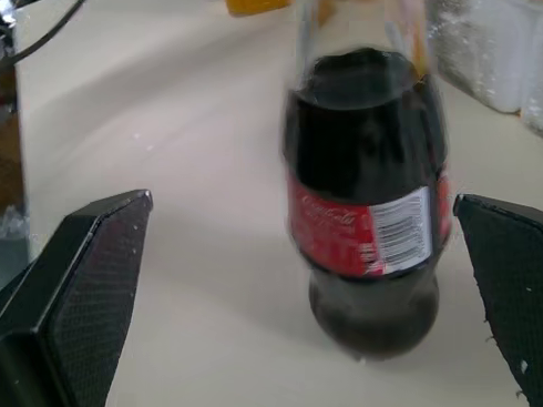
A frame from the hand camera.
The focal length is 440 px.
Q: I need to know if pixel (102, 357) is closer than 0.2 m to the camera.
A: Yes.
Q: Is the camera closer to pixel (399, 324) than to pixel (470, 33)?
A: Yes.
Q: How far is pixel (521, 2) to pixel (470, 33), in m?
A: 0.040 m.
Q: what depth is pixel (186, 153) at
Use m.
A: 0.321 m.
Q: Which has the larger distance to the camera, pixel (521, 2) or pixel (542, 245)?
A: Pixel (521, 2).
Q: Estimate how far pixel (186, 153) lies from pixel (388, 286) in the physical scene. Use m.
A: 0.208 m.
